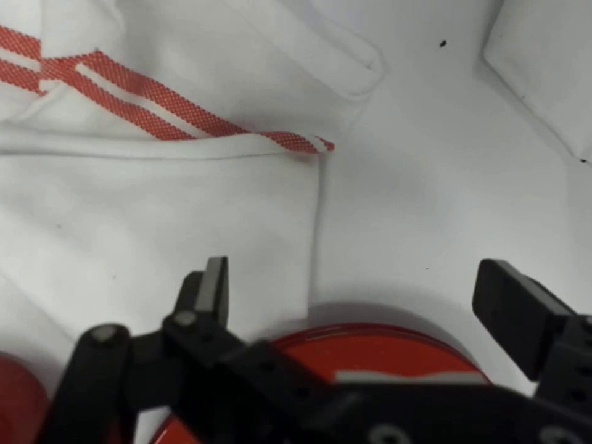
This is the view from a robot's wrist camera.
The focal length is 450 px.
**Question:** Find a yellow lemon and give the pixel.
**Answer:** I can't spot any yellow lemon.

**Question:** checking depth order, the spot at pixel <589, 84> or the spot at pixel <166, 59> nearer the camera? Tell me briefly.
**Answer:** The spot at pixel <166, 59>, I think.

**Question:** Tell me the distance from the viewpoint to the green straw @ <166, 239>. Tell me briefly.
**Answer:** This photo doesn't show any green straw.

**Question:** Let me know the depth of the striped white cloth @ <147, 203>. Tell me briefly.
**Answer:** The striped white cloth @ <147, 203> sits about 21.9 cm away.

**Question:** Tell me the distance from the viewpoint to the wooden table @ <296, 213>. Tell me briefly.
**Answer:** I don't see any wooden table in this image.

